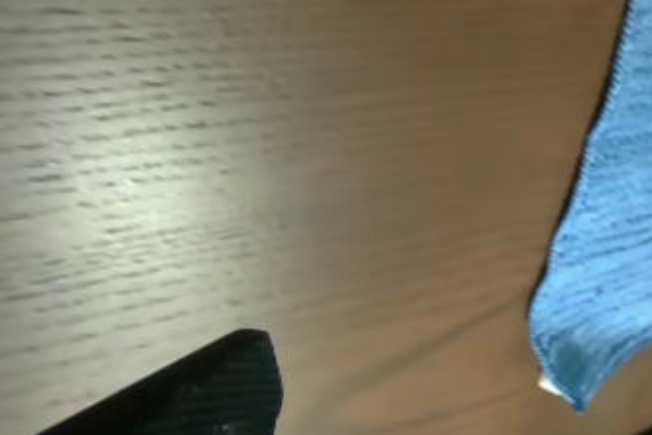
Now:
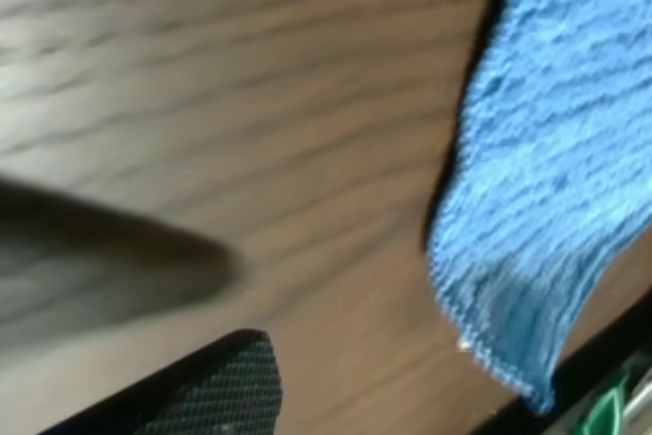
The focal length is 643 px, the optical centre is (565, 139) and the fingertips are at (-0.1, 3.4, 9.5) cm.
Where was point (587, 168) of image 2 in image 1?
[615, 285]
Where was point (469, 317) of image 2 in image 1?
[545, 354]
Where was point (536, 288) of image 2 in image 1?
[584, 352]
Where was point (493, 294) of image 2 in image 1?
[558, 346]
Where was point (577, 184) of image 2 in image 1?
[609, 294]
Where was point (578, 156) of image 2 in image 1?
[609, 277]
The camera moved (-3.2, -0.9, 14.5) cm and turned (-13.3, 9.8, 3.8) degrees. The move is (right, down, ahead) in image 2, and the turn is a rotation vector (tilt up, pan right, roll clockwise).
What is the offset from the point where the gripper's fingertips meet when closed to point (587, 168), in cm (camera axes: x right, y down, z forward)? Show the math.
Same point in image 1: (615, 285)
Lens distortion: small
With the camera's turn undone = (615, 285) rotated by (13.3, -9.8, -3.8) degrees = (509, 133)
Shift in x = 509 - 587 = -78 px
Pixels from centre = 509 - 565 = -56 px
Depth = (focal length · move right - pixels from centre · move ahead) / shift = (643 · (-3.2) - (-56) · 14.5) / (-78) = (-2057.6 - (-812)) / (-78) = -1245.6 / (-78) = 16.0 cm
Right of the camera = (x - centre x) · depth / focal length = (587 - 565) · 16.0 / 643 = 0.5 cm
Down from the camera = (y - centre y) · depth / focal length = (168 - 139) · 16.0 / 643 = 0.7 cm
Offset = (right, down, depth) - fingertips = (0.5, 0.7, 16.0) - (-0.1, 3.4, 9.5) = (0.6, -2.7, 6.5) cm
If I closed now, would that point be between the fingertips? no
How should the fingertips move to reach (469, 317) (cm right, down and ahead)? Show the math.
Same point in image 1: (545, 354)
Lens distortion: small
With the camera's turn undone = (545, 354) rotated by (13.3, -9.8, -3.8) degrees = (446, 204)
Shift in y = 204 - 317 = -113 px
Pixels from centre = 204 - 139 = 65 px
Depth = (focal length · move down - pixels from centre · move ahead) / shift = (643 · (-0.9) - 65 · 14.5) / (-113) = (-578.7 - 942.5) / (-113) = -1521.2 / (-113) = 13.5 cm
Right of the camera = (x - centre x) · depth / focal length = (469 - 565) · 13.5 / 643 = -2.0 cm
Down from the camera = (y - centre y) · depth / focal length = (317 - 139) · 13.5 / 643 = 3.7 cm
Offset = (right, down, depth) - fingertips = (-2.0, 3.7, 13.5) - (-0.1, 3.4, 9.5) = (-1.9, 0.3, 4.0) cm
If I closed now, would that point be between the fingertips? no
